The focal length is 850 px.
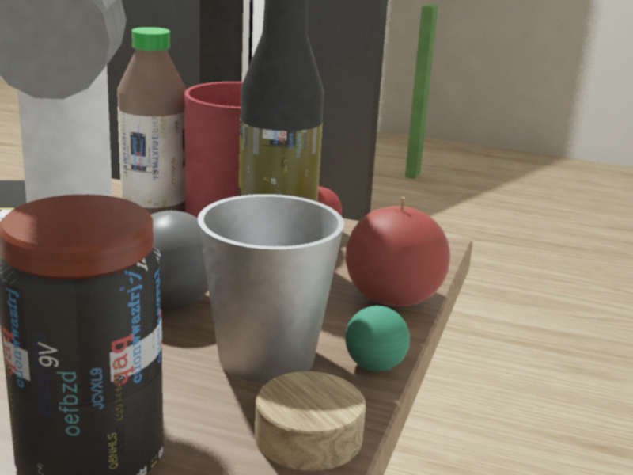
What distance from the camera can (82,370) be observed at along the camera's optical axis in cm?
37.5

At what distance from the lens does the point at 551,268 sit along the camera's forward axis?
246.8cm

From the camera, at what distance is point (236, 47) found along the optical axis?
89.82 inches

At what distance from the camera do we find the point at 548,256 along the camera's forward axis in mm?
2553

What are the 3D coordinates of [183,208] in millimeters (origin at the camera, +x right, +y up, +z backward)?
(-116, 25, -742)

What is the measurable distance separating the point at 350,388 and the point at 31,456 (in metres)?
0.167

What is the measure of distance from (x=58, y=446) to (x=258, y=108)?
287 mm

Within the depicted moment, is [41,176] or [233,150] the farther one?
[233,150]

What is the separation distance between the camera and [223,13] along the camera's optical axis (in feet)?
7.097

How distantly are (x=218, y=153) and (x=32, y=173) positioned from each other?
22.2cm

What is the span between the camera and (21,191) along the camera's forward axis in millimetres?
759

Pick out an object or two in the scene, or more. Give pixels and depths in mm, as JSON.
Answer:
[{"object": "bottle", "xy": [152, 125], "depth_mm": 694}, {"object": "jar", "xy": [82, 336], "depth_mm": 368}, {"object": "cylinder", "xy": [309, 420], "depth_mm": 435}, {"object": "ball", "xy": [377, 338], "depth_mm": 506}]

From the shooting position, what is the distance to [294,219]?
538mm

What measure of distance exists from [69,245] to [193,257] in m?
0.201

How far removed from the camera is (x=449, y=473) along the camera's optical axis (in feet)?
5.190

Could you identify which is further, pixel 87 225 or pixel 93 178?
pixel 93 178

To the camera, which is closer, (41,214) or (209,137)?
(41,214)

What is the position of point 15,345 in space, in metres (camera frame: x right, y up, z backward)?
(-0.133, -0.048, -0.378)
